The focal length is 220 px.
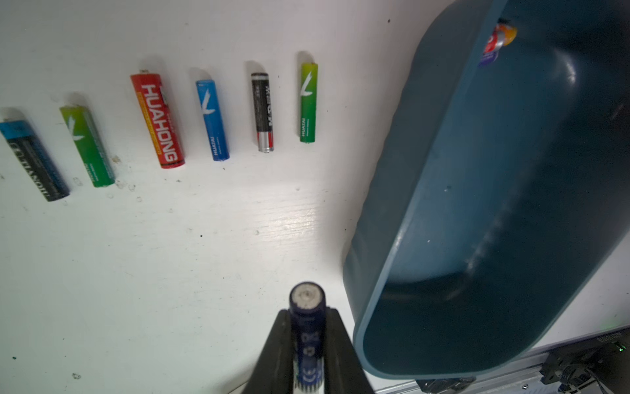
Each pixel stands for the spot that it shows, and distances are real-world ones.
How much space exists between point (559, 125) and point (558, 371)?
1.238 ft

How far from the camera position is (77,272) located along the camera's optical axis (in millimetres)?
157

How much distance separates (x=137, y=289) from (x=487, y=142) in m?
0.294

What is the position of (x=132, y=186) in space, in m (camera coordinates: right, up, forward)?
(-0.116, 0.005, 0.142)

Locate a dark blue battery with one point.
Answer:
(306, 299)

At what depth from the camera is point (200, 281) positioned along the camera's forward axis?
0.582 ft

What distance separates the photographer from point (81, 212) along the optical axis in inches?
5.60

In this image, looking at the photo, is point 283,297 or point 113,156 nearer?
point 113,156

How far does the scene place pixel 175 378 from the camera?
0.699 feet

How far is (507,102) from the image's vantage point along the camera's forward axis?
0.164 meters

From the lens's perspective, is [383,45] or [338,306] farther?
[338,306]

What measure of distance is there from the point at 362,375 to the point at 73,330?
0.238 m

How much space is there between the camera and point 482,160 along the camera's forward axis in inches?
7.05

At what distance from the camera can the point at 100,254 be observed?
155 mm

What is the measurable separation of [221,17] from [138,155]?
9.0 cm

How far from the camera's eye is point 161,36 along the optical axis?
11.7 centimetres

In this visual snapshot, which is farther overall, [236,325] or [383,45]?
[236,325]

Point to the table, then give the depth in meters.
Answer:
(171,273), 0.170 meters

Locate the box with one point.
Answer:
[477,204]

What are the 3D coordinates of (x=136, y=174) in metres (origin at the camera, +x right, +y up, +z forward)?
(-0.111, 0.012, 0.140)
